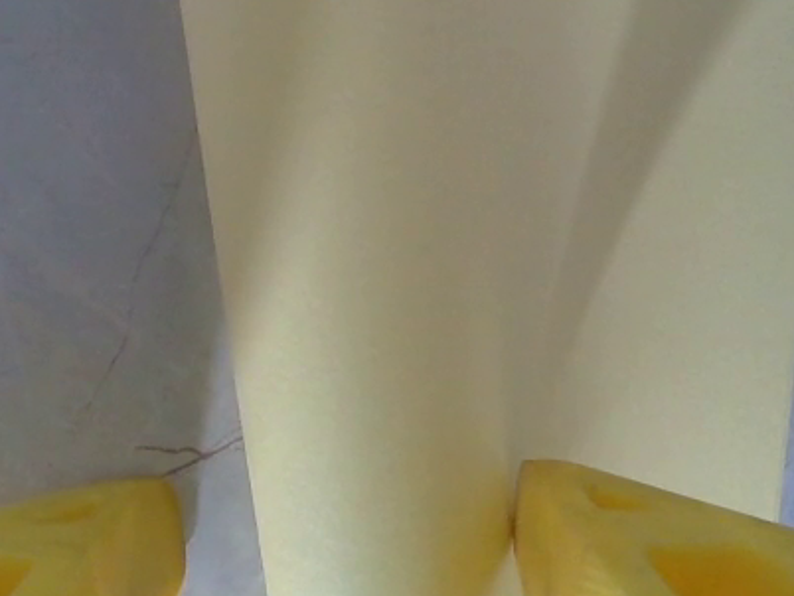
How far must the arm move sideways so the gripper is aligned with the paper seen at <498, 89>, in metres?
right 0.019
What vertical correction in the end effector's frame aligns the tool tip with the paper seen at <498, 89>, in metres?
up 0.046
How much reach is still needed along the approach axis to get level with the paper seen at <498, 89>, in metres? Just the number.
0.018
